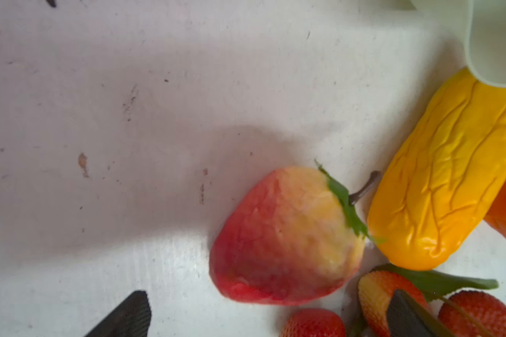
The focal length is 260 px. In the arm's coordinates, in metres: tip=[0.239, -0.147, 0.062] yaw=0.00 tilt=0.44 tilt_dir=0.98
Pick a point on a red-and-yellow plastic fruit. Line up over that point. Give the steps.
Red-and-yellow plastic fruit: pixel (287, 233)
Going straight down, the gripper lands at: (249, 279)
Error right in the image ≈ 0.014 m
Error up in the image ≈ 0.022 m
Image right, in the arm's axes = (cos(yaw), sin(yaw)) = (cos(0.00), sin(0.00)) = (1.000, 0.000)
Image up, in the arm's axes = (-sin(yaw), cos(yaw)) = (0.000, 1.000)
Move = error right · image right + error up · image up = 0.014 · (1.000, 0.000) + 0.022 · (0.000, 1.000) = (0.014, 0.022) m
Target = tip + move = (0.239, -0.147) + (0.014, 0.022) = (0.253, -0.125) m
Length of the move = √(0.014² + 0.022²) = 0.026 m
Lined up before moving (within 0.02 m)? 0.026 ≥ 0.02, so no
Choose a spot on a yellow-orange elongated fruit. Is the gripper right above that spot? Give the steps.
Yellow-orange elongated fruit: pixel (455, 173)
Going straight down, the gripper lands at: (249, 279)
Error right in the image ≈ 0.107 m
Error up in the image ≈ 0.041 m
Image right, in the arm's axes = (cos(yaw), sin(yaw)) = (cos(0.00), sin(0.00)) = (1.000, 0.000)
Image up, in the arm's axes = (-sin(yaw), cos(yaw)) = (0.000, 1.000)
Move = error right · image right + error up · image up = 0.107 · (1.000, 0.000) + 0.041 · (0.000, 1.000) = (0.107, 0.041) m
Target = tip + move = (0.239, -0.147) + (0.107, 0.041) = (0.346, -0.106) m
Length of the move = √(0.107² + 0.041²) = 0.115 m
Lined up (within 0.02 m)? 0.115 ≥ 0.02, so no
